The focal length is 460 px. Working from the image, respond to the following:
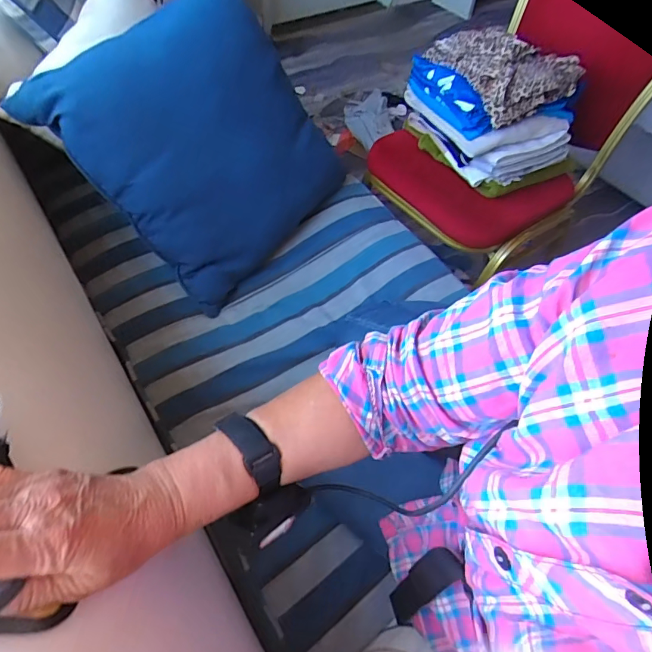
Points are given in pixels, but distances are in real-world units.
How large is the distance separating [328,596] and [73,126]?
79.5cm

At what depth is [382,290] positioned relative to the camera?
94.3cm

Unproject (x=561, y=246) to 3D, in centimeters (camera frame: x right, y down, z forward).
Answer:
(106.2, -35.9, 205.9)

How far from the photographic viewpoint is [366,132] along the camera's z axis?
2001 mm

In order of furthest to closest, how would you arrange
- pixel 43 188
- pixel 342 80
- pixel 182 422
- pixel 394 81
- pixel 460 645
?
pixel 394 81
pixel 342 80
pixel 43 188
pixel 182 422
pixel 460 645

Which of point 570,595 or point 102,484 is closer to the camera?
point 570,595

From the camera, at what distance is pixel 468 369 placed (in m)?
0.316

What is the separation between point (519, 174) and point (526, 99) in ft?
0.511

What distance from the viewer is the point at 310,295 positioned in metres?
0.919

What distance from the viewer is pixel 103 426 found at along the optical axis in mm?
723

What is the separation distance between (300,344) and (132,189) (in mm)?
388

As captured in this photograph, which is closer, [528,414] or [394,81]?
[528,414]

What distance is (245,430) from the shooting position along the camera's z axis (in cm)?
37.0

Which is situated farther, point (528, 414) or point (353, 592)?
point (353, 592)

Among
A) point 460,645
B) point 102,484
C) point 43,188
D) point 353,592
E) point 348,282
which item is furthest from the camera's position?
point 43,188

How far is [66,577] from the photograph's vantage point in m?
0.264

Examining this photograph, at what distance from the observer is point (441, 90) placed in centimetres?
100.5

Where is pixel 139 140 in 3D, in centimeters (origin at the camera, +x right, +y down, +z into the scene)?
(-33.1, -32.9, 81.2)

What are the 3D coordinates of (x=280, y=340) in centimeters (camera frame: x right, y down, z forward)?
(-8.5, 2.6, 85.1)

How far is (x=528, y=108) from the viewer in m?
0.925

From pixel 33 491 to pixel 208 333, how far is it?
562mm

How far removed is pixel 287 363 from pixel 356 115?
158.2cm

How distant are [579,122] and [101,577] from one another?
3.899 feet
